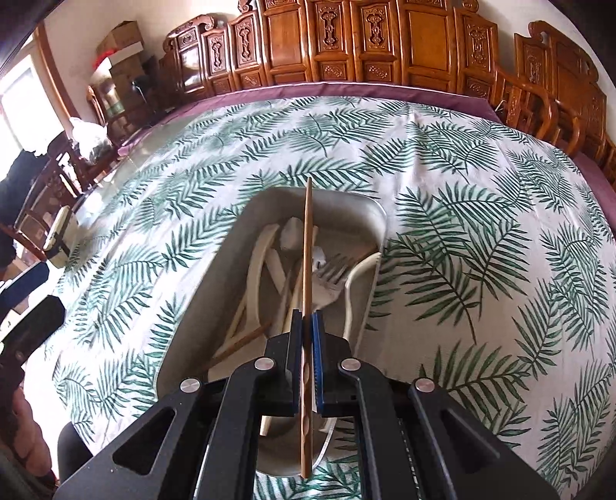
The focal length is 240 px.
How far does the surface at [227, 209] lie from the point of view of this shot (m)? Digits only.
0.289
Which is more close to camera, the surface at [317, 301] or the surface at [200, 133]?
surface at [317, 301]
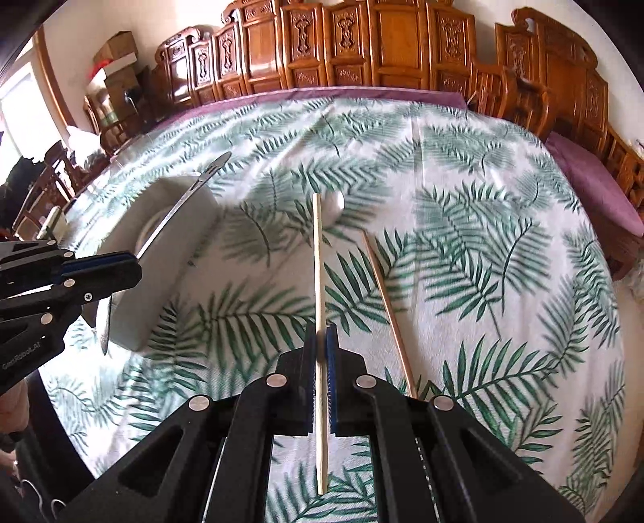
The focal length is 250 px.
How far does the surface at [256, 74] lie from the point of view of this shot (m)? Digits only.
1.006
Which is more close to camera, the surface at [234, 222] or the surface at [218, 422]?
surface at [218, 422]
